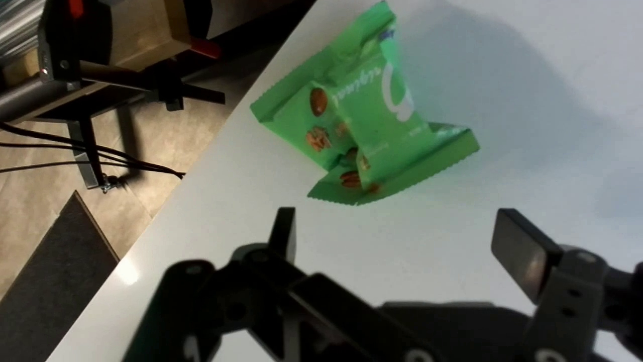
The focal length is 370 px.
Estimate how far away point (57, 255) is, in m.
1.84
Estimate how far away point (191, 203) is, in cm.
26.7
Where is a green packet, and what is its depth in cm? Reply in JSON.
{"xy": [338, 108], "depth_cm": 17.6}
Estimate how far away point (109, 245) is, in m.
1.68
